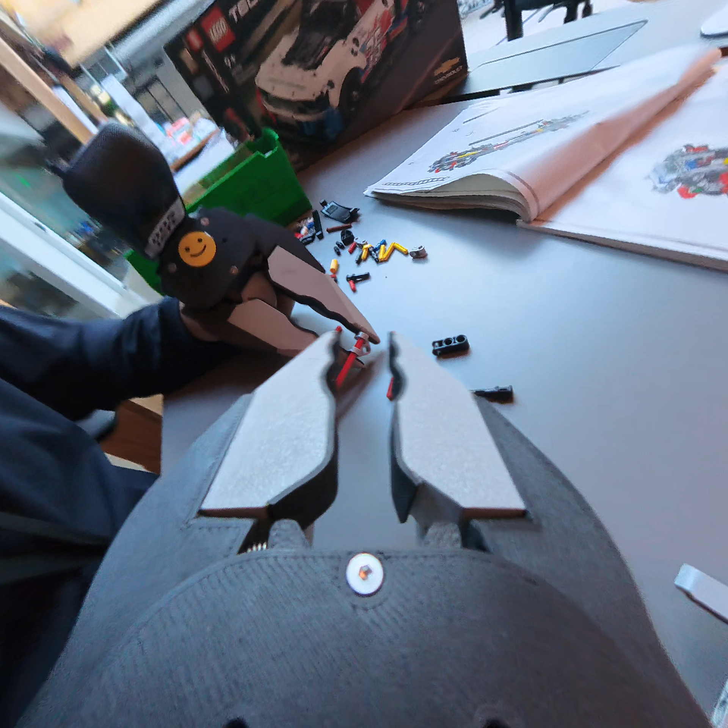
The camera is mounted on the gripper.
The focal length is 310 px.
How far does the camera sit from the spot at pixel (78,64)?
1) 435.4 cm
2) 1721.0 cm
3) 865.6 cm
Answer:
1
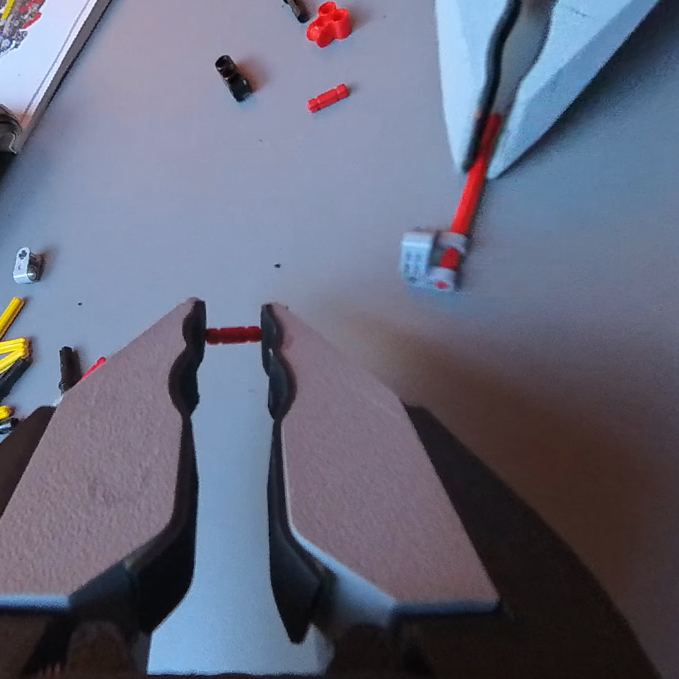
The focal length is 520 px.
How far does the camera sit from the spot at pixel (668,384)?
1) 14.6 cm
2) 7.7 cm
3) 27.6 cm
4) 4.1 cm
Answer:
1
